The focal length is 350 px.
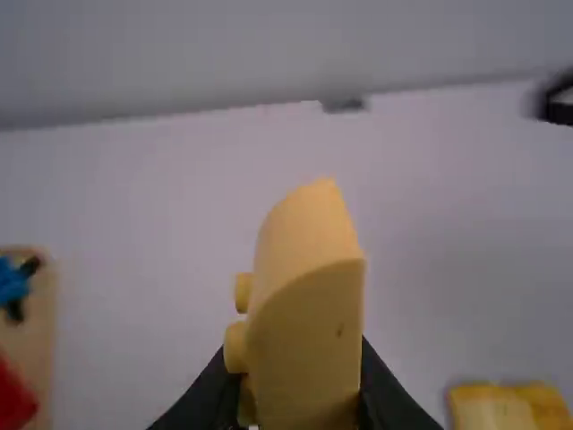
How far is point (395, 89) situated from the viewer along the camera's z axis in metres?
0.525

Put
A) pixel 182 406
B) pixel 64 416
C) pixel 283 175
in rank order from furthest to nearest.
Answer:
pixel 283 175
pixel 64 416
pixel 182 406

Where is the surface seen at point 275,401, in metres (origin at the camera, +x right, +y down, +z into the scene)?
(-0.004, 0.036, 0.069)

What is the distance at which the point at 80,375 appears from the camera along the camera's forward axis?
27.7cm

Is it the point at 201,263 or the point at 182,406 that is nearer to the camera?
the point at 182,406

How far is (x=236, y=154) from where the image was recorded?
416 millimetres

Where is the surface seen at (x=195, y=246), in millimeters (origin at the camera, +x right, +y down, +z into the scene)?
(-98, 28, 347)

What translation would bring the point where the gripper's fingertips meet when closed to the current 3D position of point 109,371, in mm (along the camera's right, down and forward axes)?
(-150, 90, 186)

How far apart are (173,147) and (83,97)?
127 mm

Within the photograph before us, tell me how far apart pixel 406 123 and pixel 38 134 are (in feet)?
1.501

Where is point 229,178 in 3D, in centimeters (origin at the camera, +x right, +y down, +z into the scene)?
(-7.3, -4.5, 39.6)

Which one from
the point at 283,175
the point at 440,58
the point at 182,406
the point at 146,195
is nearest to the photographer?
the point at 182,406

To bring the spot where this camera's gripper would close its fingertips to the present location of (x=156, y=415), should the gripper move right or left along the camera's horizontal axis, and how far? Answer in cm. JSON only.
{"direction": "left", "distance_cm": 10.8}

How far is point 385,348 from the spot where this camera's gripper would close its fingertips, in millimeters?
251

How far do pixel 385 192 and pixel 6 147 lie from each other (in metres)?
0.429

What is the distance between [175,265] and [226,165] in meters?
0.133

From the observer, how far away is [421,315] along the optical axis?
33.7 cm

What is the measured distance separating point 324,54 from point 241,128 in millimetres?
145

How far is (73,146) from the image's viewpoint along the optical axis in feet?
1.293

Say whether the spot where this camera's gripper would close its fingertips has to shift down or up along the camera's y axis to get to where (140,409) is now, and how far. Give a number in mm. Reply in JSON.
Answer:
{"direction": "down", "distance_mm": 114}

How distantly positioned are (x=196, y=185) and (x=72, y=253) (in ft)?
0.448

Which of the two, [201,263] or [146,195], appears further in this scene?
[146,195]

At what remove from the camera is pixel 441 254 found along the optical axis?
376 mm

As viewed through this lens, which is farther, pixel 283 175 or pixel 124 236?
pixel 283 175

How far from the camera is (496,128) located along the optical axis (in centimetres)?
50.0

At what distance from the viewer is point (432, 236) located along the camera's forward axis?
388 mm

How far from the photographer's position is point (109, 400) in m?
0.270
